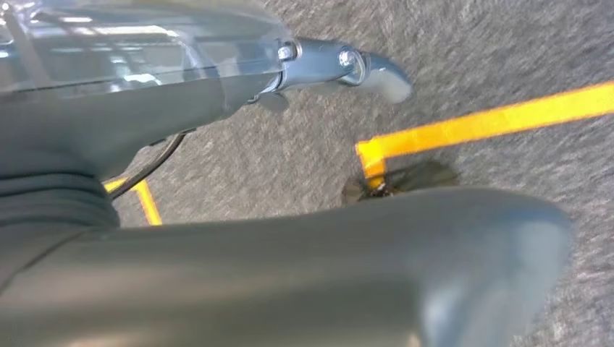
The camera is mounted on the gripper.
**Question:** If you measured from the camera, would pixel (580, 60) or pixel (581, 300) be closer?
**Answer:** pixel (580, 60)

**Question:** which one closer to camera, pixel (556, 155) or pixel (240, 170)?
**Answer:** pixel (556, 155)

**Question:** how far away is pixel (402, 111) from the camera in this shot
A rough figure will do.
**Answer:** approx. 60 centimetres

